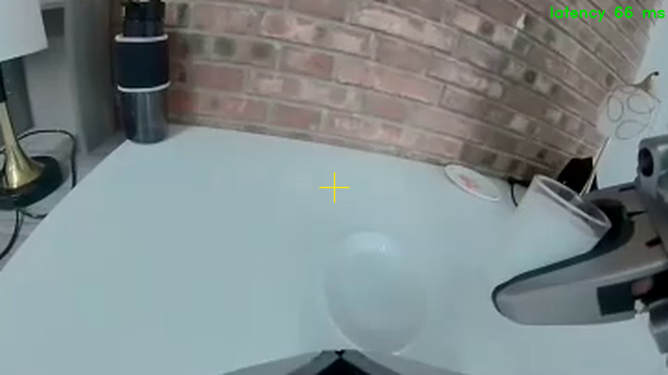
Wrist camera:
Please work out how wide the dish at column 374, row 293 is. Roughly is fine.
5 inches or so.
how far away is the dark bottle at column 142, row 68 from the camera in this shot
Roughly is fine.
14 inches from the camera.
